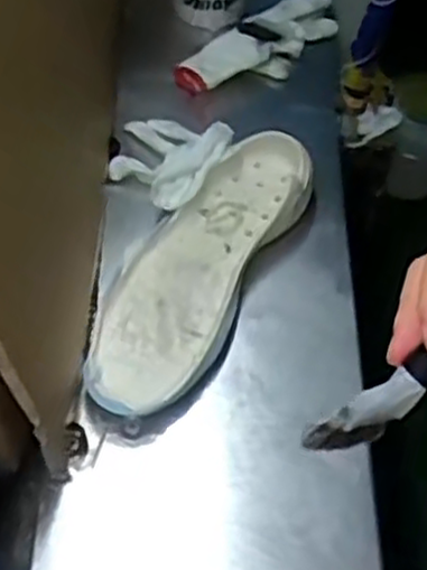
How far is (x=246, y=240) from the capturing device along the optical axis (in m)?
0.703

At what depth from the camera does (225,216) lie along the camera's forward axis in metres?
0.713

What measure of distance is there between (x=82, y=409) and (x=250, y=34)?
42.4 centimetres

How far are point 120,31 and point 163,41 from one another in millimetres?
59

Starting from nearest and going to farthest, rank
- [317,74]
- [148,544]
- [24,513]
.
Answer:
[148,544], [24,513], [317,74]

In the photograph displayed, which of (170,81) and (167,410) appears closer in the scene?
(167,410)

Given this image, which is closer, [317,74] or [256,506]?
[256,506]

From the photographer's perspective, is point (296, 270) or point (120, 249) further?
point (120, 249)

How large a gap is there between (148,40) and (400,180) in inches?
12.78

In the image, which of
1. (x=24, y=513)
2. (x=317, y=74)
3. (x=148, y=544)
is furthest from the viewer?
(x=317, y=74)

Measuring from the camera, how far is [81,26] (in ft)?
3.026

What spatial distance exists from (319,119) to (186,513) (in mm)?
401

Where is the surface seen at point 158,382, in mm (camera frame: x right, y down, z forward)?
(-41, 72, 634)

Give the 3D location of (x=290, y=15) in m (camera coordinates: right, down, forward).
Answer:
(0.081, -0.281, 0.853)

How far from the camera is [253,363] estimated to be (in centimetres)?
67.3

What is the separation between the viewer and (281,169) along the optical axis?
73.0 centimetres

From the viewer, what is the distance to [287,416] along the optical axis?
64.7 cm

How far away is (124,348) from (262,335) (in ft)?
0.383

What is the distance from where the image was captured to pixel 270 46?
823mm

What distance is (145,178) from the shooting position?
2.478 ft

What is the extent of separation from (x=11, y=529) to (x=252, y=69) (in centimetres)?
47.5

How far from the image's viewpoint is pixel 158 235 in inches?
27.45

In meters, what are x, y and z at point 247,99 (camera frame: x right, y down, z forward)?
(0.033, -0.184, 0.816)
